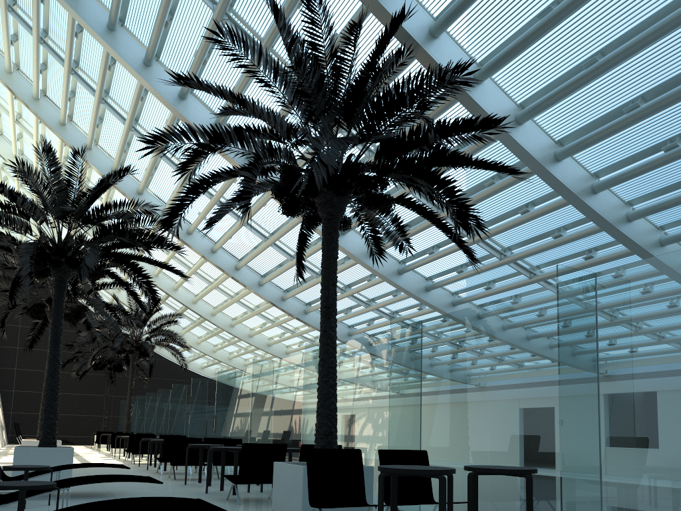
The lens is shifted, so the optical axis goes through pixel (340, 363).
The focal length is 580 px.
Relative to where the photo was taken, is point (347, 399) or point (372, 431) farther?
point (347, 399)

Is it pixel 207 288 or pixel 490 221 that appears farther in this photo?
pixel 207 288

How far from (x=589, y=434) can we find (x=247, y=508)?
4604 mm

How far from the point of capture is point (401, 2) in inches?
332

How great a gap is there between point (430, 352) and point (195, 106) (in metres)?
9.05

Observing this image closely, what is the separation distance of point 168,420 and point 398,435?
17.0 m

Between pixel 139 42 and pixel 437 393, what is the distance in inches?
425

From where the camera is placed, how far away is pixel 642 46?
7427mm

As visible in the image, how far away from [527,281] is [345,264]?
16.5 ft

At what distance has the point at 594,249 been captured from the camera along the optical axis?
1220 centimetres

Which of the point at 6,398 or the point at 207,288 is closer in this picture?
the point at 207,288

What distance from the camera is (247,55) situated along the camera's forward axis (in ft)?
23.0

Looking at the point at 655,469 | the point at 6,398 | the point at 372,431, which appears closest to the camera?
the point at 655,469

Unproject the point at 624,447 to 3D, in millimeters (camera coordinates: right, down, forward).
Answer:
(2519, 744, 5137)

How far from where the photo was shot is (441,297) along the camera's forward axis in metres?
16.0

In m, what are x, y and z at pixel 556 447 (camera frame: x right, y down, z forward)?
(2.17, 0.84, 5.80)

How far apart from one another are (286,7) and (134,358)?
18.2 meters

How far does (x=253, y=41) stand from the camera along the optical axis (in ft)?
22.8

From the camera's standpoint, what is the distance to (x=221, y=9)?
1027 centimetres

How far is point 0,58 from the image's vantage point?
16948 millimetres

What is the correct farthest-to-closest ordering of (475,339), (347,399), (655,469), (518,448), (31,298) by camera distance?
(31,298)
(347,399)
(475,339)
(518,448)
(655,469)

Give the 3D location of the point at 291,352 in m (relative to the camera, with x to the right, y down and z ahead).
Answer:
(-2.23, -0.48, 26.48)

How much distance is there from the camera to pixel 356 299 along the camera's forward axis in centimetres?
1838
